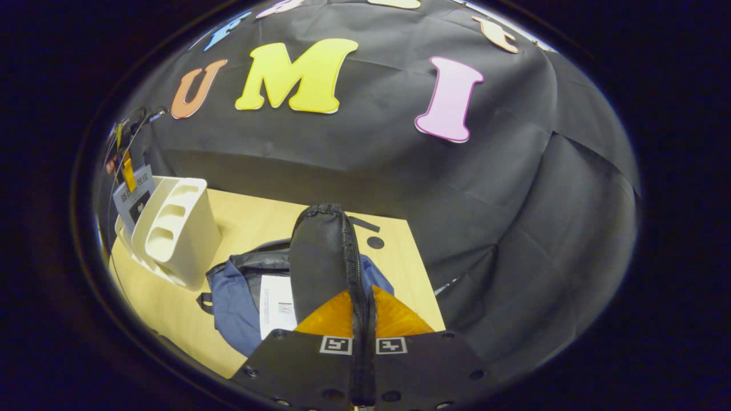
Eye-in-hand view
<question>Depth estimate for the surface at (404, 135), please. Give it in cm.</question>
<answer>45 cm</answer>
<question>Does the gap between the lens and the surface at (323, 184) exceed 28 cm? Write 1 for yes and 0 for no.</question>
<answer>1</answer>
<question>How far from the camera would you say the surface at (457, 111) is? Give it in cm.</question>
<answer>38 cm</answer>
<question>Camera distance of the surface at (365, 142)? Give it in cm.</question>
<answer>48 cm</answer>
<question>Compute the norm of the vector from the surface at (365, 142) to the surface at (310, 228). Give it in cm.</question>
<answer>41 cm</answer>
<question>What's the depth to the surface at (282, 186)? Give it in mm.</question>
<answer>591 mm</answer>
